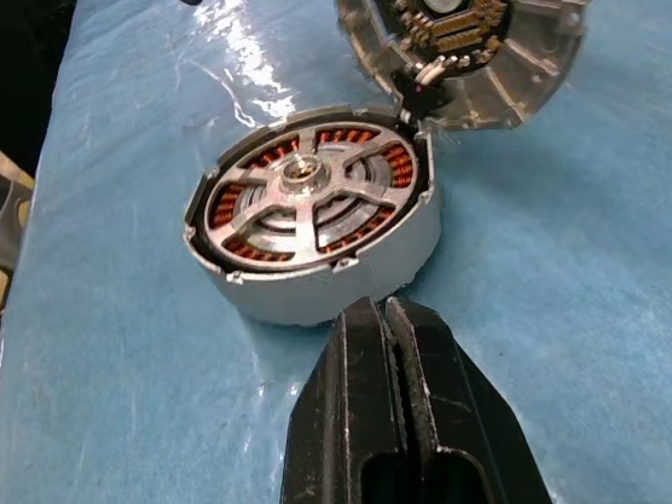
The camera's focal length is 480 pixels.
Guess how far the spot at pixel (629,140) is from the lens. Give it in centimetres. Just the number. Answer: 18.5
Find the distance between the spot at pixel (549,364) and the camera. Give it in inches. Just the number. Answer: 5.4
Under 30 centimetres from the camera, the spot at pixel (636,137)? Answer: Yes.
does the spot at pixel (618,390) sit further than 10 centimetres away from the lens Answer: Yes.
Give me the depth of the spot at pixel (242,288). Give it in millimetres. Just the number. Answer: 146
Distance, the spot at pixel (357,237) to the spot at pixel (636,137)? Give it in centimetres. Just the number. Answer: 12.0
